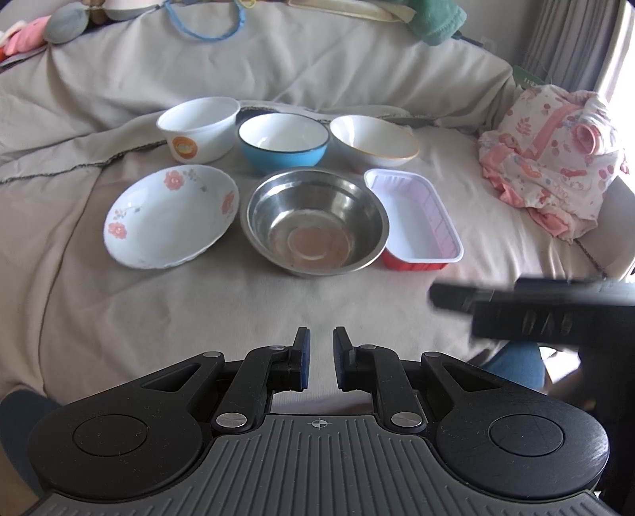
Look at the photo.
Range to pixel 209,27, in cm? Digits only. 44.2
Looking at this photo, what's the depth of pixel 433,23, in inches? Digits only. 18.4
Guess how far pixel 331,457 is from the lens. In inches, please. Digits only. 1.9
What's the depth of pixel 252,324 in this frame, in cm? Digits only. 30.1
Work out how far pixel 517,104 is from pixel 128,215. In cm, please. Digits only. 92.3
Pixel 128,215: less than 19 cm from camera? no
